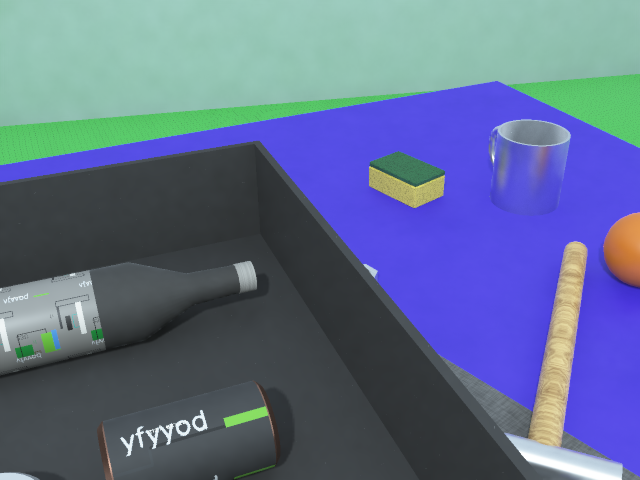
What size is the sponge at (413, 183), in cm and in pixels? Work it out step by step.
Actual span ≈ 10.5 cm
Opposite edges: (369, 164), (442, 195)
Span in pixels = √((442 - 369)² + (195 - 164)²) = 79 px
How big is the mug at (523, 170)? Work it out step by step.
Actual span ≈ 12.7 cm
Opposite edges: (516, 213), (532, 120)
Span in pixels = √((532 - 516)² + (213 - 120)²) = 94 px
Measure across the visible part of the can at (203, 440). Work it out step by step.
Actual span ≈ 12.1 cm
Opposite edges: (103, 467), (275, 421)
Span in pixels = √((275 - 103)² + (467 - 421)²) = 178 px
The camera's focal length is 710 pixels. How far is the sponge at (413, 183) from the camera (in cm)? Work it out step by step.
Distance = focal length × actual span / span in pixels = 710 × 10.5 / 79 = 94.4 cm
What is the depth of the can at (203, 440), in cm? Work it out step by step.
Distance = focal length × actual span / span in pixels = 710 × 12.1 / 178 = 48.3 cm
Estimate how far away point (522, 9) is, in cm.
357.5
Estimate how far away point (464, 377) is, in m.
0.634
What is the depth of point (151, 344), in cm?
67.6
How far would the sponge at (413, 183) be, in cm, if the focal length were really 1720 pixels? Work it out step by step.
Distance = focal length × actual span / span in pixels = 1720 × 10.5 / 79 = 228.6 cm
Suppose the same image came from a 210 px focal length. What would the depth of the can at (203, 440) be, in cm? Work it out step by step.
Distance = focal length × actual span / span in pixels = 210 × 12.1 / 178 = 14.3 cm
